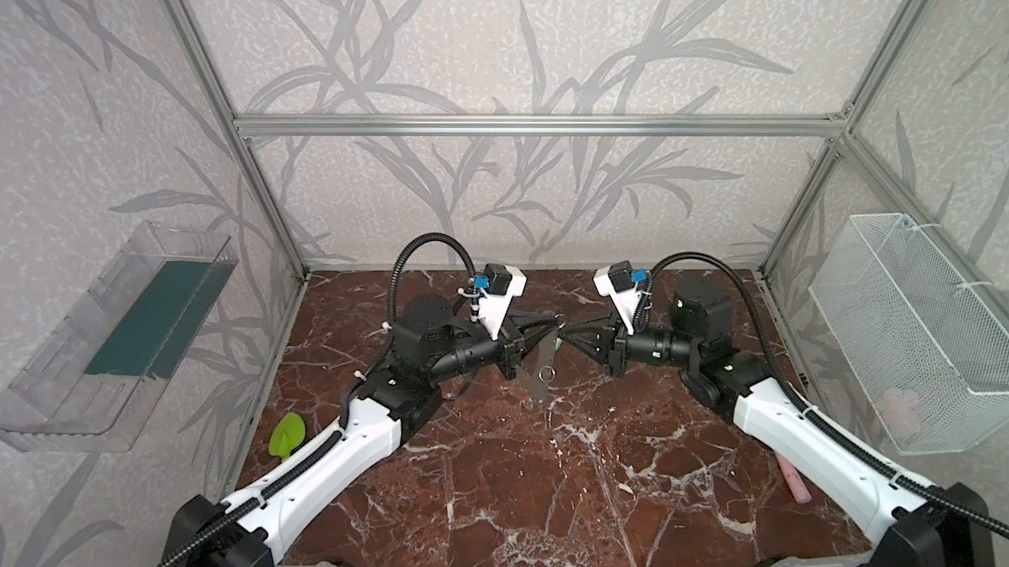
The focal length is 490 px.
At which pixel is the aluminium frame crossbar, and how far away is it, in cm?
(241, 125), 96.0 cm
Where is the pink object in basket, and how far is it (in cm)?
(899, 419), 74.6 cm
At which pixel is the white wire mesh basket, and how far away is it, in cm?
(922, 374), 79.6 cm
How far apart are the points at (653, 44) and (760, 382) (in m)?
0.637
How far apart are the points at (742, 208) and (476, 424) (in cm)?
79.2
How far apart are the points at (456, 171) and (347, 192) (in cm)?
25.4
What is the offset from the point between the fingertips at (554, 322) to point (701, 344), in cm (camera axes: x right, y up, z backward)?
17.2, -2.6, 9.6
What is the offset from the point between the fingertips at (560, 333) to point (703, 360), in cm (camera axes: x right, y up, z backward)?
16.9, -2.9, 10.5
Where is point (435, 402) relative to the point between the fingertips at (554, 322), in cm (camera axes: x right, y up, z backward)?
-15.4, -9.6, 9.7
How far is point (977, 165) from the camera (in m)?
0.728
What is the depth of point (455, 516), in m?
0.859
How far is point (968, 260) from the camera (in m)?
0.734
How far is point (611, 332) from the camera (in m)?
0.663
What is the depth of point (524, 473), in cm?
90.4
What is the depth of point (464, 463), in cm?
91.9
